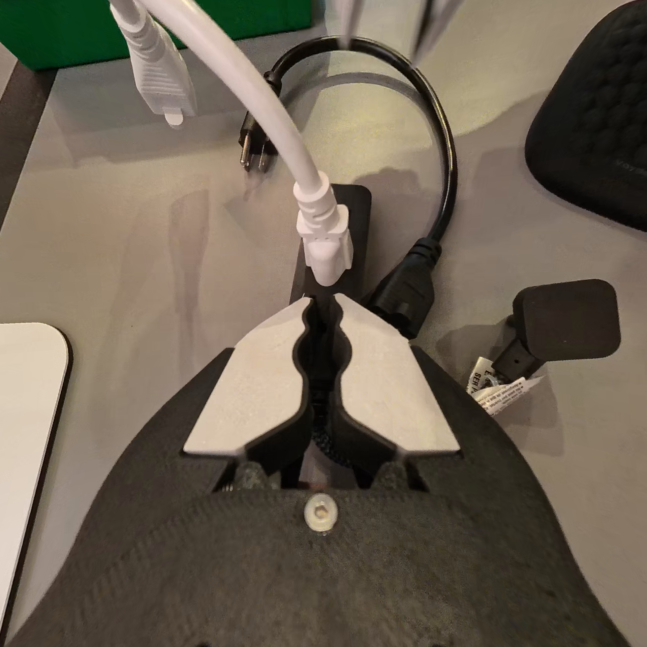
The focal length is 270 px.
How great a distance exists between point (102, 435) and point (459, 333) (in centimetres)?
21.6

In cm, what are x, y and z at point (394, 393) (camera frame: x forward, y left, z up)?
(7.7, -2.0, -2.0)

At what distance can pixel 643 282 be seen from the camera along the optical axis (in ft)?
0.523

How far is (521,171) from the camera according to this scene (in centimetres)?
18.7

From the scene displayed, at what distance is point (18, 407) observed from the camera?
162mm

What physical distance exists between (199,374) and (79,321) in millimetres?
158

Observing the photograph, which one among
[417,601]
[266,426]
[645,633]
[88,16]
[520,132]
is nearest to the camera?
[417,601]

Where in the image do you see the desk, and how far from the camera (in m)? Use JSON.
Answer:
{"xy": [123, 227], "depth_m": 0.198}

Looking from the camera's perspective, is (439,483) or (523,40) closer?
(439,483)

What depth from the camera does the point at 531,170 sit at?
0.185 m

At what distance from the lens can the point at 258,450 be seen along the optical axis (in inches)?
2.51

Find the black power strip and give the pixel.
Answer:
(353,224)

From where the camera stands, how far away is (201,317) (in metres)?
0.174

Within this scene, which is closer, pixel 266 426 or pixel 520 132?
pixel 266 426

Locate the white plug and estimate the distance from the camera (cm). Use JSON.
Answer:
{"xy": [325, 245], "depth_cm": 12.4}

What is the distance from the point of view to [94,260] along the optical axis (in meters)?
0.192

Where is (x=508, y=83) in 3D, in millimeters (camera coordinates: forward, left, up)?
(210, -143, 186)

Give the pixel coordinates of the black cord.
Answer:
(434, 104)

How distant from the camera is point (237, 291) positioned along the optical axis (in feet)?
0.583

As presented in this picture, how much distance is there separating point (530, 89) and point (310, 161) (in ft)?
0.767
